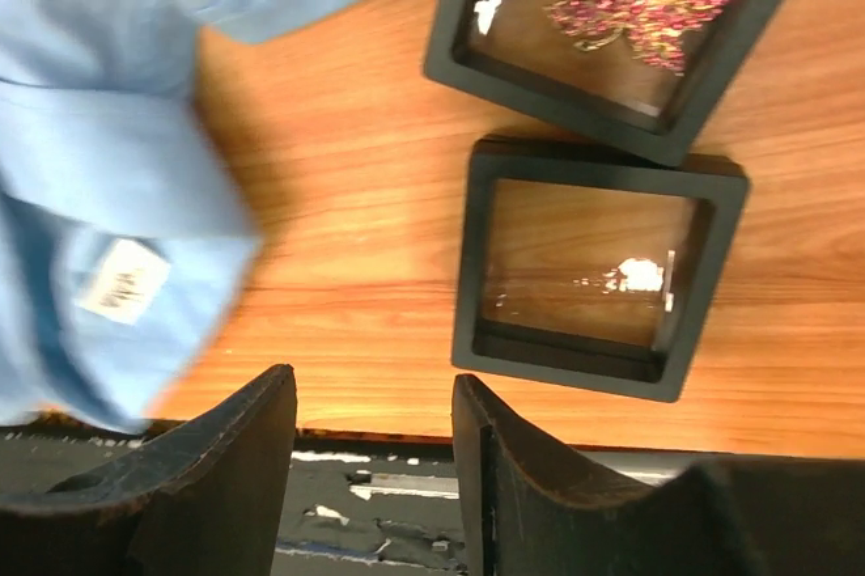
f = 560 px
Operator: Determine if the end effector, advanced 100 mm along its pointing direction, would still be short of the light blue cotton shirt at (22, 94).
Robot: No
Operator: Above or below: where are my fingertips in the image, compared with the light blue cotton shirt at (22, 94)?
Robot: Below
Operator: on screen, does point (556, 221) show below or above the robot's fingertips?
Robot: Above
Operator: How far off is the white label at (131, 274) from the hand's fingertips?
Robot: 115 mm
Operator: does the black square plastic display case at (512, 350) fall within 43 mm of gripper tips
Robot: No
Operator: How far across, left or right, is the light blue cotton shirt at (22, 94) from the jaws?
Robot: Left 105 mm
